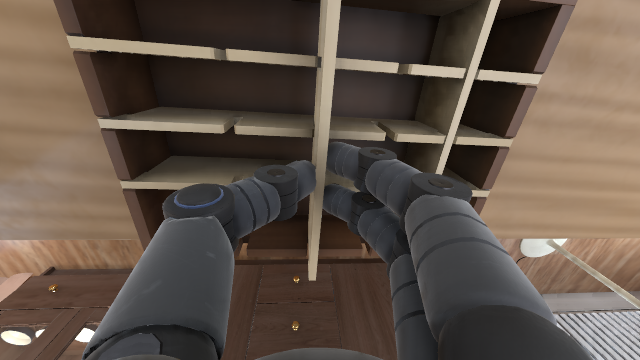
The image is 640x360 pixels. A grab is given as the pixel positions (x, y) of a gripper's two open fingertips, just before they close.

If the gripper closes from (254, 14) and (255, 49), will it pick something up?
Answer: No

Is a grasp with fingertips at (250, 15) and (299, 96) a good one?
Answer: Yes

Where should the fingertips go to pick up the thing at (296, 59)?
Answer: [[278, 36], [278, 81]]

